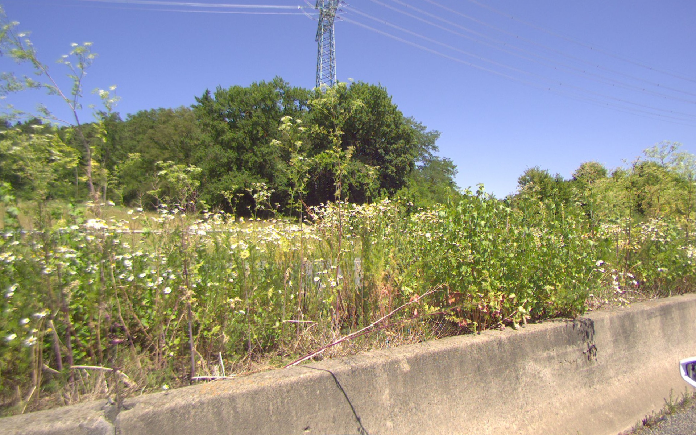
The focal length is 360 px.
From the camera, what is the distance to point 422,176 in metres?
57.5

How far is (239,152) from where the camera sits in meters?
42.0

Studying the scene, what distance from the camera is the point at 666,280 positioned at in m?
4.07

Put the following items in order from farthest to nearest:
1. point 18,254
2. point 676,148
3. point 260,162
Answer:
point 260,162
point 676,148
point 18,254

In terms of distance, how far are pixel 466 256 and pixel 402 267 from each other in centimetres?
87

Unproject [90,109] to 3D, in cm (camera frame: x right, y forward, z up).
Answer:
(-145, 198, 59)

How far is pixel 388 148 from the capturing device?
50.9 m

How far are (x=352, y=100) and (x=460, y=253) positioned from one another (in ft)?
3.53

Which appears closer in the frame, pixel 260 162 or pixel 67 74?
pixel 67 74

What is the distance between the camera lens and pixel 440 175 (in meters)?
59.7

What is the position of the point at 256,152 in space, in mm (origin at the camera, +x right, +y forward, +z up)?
(-10821, 41149, 7463)

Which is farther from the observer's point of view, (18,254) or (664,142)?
(664,142)

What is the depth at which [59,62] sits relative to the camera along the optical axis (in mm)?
1893

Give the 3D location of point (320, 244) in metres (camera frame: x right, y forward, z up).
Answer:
(-0.20, 2.33, -0.16)

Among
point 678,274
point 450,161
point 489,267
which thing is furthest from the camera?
point 450,161

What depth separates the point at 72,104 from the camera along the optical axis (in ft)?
6.66

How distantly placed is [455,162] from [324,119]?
62853 millimetres

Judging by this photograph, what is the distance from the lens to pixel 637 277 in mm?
4254

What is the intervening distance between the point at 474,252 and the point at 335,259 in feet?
3.31

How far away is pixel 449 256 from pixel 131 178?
72942mm

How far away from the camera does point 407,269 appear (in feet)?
12.5

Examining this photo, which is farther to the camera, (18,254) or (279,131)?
(279,131)

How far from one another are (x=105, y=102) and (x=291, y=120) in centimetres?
102
